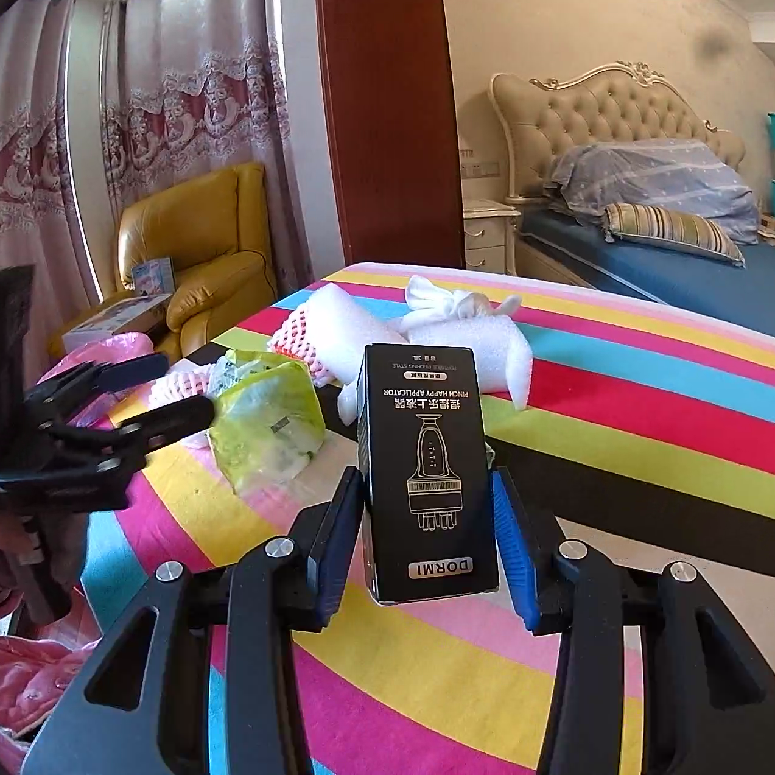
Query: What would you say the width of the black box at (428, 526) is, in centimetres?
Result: 3.9 centimetres
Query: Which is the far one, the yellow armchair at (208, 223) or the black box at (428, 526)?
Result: the yellow armchair
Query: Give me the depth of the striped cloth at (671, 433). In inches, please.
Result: 8.9 inches
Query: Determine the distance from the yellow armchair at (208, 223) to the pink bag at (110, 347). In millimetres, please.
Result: 1116 millimetres
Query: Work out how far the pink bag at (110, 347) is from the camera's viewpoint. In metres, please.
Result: 0.456 metres
